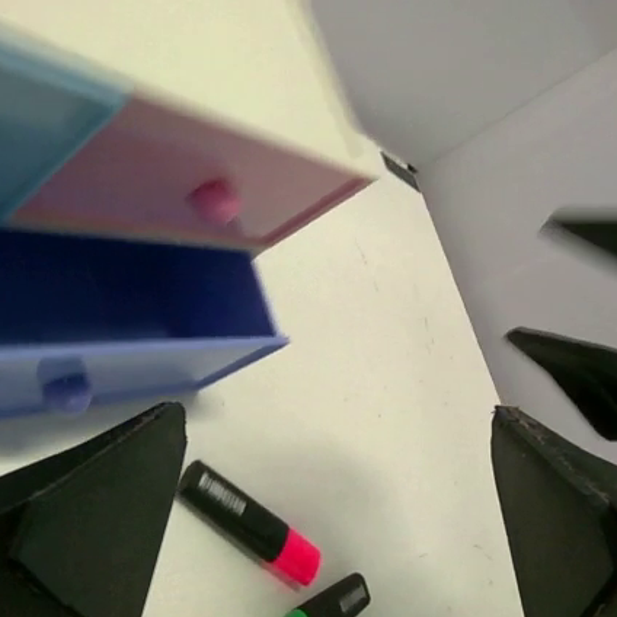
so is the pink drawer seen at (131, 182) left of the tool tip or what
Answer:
Yes
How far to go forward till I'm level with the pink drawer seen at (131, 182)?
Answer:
Around 105 millimeters
